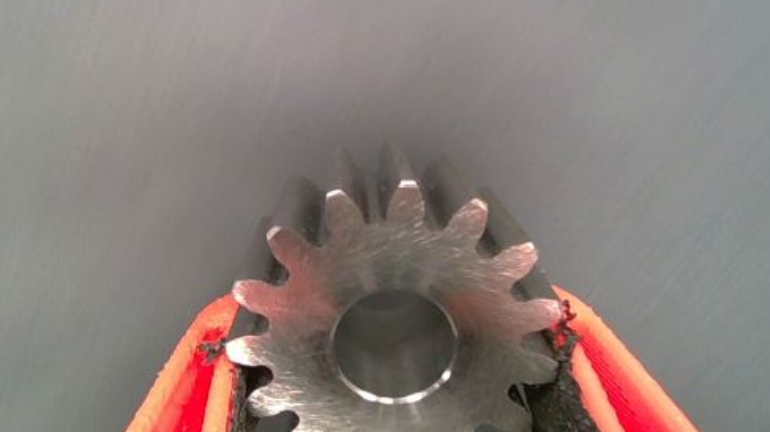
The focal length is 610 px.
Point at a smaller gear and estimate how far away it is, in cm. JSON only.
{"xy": [395, 335], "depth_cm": 8.2}
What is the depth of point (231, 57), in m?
0.12
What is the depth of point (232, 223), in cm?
12.5
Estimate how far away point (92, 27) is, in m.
0.12
